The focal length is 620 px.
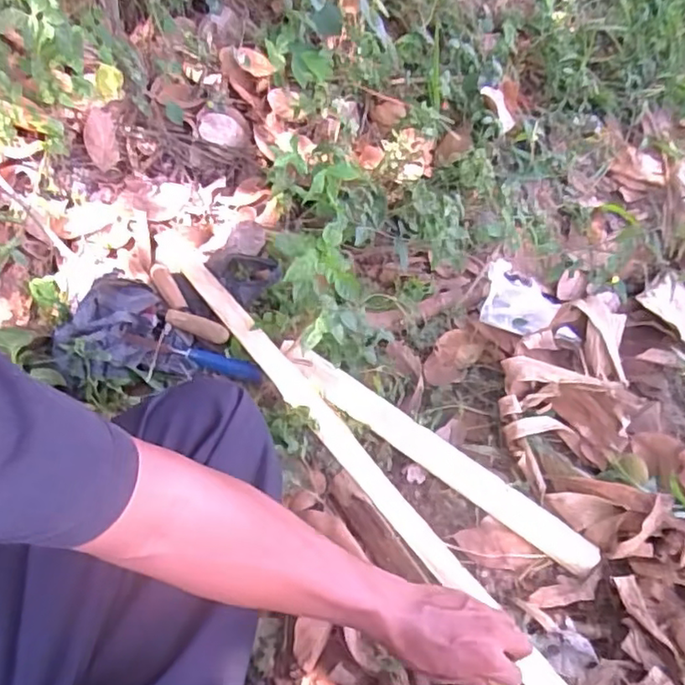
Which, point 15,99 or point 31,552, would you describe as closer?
point 31,552

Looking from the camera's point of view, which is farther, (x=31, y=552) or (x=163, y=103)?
(x=163, y=103)

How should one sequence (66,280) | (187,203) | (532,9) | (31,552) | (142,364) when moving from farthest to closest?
(532,9) > (187,203) > (66,280) > (142,364) > (31,552)

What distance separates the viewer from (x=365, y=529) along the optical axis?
68.8 cm

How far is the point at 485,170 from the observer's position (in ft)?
3.70

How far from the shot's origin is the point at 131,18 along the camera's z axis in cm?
113.4

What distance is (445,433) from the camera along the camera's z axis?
2.676 feet

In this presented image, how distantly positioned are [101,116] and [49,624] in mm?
827

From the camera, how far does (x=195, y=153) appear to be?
1080mm

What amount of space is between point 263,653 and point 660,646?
391mm

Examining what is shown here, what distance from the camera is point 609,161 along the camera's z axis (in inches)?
48.90

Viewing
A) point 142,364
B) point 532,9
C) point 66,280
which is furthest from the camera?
point 532,9

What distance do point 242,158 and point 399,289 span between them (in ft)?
1.29

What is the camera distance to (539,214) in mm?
1088

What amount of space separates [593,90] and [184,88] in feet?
2.83

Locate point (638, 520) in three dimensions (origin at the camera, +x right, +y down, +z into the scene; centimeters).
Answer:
(32.8, 19.7, 68.6)

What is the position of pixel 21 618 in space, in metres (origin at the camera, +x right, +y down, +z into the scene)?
(-0.231, 0.198, 0.450)

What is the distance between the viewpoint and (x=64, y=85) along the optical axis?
93.9cm

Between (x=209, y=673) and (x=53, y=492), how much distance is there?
233mm

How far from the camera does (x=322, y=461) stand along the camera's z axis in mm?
745

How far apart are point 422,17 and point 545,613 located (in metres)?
1.29

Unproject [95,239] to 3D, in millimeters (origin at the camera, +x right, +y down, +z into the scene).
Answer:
(-366, -153, 931)

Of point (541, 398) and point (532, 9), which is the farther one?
point (532, 9)
